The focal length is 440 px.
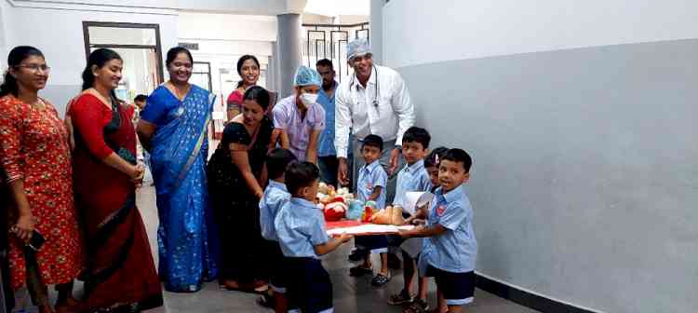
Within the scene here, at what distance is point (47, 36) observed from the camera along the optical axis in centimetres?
595

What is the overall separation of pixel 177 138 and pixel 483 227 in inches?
74.2

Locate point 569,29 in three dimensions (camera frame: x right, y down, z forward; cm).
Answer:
(104, -60, 210)

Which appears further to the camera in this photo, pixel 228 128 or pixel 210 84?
pixel 210 84

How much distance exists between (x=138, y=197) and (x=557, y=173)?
5.12m

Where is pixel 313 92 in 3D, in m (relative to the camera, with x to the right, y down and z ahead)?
(-0.23, -0.41, 2.83)

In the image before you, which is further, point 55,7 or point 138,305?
point 55,7

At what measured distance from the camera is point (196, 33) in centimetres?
1015

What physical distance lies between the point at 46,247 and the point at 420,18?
251 centimetres

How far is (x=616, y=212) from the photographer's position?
2.03 metres

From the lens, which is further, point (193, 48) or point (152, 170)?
point (193, 48)

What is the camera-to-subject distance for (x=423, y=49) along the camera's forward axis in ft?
9.80

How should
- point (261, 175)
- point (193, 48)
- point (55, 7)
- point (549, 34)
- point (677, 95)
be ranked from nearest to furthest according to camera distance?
point (677, 95) < point (549, 34) < point (261, 175) < point (55, 7) < point (193, 48)

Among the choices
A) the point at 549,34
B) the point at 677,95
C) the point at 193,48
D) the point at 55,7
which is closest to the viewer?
the point at 677,95

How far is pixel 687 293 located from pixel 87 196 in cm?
283

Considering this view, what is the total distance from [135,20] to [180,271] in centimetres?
502

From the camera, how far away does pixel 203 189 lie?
2.73 metres

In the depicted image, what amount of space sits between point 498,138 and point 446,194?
0.68 m

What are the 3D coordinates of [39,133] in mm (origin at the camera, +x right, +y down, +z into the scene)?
(-1402, -103, 2004)

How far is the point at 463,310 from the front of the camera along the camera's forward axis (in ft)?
7.88

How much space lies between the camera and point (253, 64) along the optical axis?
3.19 metres

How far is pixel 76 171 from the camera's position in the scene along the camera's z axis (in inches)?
89.3

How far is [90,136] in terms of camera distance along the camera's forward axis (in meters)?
2.14
